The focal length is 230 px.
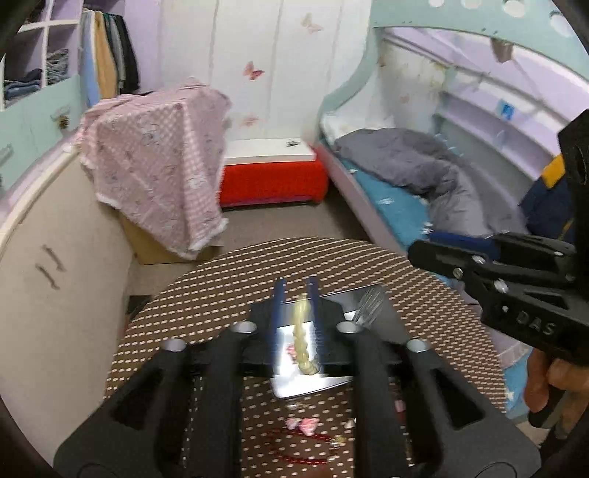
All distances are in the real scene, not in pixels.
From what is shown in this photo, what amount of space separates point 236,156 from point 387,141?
0.943 metres

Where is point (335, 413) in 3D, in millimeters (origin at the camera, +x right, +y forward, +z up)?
(43, 180, -200)

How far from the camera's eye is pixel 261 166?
128.8 cm

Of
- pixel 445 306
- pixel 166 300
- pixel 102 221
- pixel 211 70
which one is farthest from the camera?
pixel 211 70

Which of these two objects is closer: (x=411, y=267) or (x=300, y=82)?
(x=411, y=267)

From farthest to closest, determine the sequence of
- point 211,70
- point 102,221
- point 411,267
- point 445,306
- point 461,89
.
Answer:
1. point 461,89
2. point 211,70
3. point 102,221
4. point 411,267
5. point 445,306

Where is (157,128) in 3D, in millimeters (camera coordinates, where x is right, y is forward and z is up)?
(-494, 644, 351)

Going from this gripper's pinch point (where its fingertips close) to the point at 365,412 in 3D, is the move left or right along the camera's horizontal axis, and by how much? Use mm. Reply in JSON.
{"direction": "right", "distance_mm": 17}

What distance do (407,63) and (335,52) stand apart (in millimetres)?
619

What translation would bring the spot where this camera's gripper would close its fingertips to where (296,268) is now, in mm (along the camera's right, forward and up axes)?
(1, 198, -25)

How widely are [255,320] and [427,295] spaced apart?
1.067 feet

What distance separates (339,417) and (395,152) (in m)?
1.340

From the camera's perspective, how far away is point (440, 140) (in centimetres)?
139.5

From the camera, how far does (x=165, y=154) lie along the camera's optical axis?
70.8 centimetres

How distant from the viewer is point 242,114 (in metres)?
1.355

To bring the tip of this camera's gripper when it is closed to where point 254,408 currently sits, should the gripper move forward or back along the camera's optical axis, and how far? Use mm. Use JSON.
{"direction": "forward", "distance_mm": 48}

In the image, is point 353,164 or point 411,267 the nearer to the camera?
point 411,267

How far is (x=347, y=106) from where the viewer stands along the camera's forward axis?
1.466m

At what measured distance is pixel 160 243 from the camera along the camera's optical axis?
98.0 cm

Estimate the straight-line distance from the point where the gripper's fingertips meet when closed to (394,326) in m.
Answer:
0.138

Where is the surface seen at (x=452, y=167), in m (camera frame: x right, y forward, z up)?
(0.722, 0.839, 0.278)

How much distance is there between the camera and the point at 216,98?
1019 millimetres

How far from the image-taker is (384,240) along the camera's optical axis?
942 millimetres

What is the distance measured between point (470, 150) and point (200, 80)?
2080mm

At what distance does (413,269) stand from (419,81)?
184.0 centimetres

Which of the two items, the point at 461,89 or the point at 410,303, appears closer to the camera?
the point at 410,303

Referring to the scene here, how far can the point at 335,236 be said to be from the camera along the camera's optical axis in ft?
4.620
